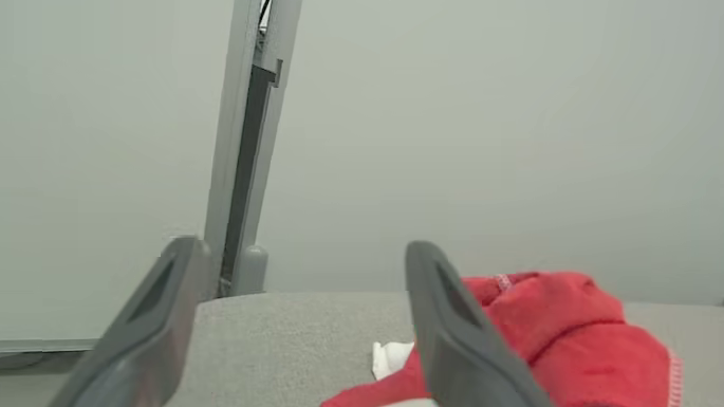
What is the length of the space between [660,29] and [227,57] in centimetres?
64.8

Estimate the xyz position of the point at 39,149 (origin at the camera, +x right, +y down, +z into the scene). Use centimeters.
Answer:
(-38.4, -6.5, 58.4)

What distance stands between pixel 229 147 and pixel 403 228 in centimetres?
30.4

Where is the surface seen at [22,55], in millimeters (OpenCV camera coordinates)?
(-372, -164, 538)

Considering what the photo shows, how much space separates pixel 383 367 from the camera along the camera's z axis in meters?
0.36

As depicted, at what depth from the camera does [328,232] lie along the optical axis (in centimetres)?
78.2

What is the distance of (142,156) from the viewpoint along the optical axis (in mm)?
633

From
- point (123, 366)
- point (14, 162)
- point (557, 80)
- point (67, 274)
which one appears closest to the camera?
point (123, 366)

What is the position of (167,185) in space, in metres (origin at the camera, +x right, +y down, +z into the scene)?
(-0.255, -0.024, 0.661)

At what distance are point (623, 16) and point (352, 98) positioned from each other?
420 millimetres

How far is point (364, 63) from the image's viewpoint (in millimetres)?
688

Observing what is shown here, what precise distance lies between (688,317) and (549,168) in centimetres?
35.7

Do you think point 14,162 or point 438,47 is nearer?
point 14,162

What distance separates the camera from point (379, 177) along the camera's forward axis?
30.31 inches

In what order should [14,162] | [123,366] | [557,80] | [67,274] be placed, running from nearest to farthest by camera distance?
1. [123,366]
2. [14,162]
3. [67,274]
4. [557,80]

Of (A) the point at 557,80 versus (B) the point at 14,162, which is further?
(A) the point at 557,80

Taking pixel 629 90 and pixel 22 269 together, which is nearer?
pixel 22 269

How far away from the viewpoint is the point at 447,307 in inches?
3.56

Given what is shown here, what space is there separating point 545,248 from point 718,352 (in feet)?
1.52

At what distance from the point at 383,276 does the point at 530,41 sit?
16.15 inches

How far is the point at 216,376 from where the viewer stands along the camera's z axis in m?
0.34

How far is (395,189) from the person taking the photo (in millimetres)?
790

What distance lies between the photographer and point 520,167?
851 mm
